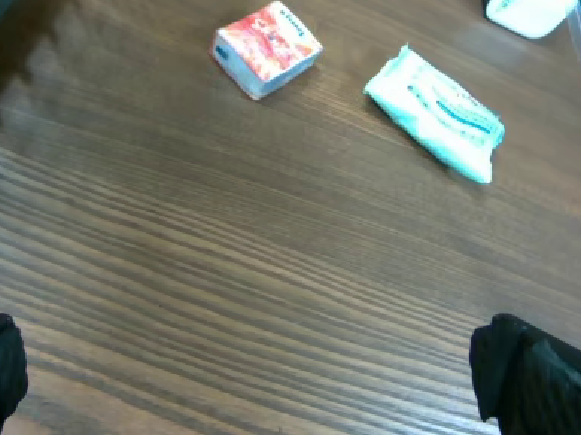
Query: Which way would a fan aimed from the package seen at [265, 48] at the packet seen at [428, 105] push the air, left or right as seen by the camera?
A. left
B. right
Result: B
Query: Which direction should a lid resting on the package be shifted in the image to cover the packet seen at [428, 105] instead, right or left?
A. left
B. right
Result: B
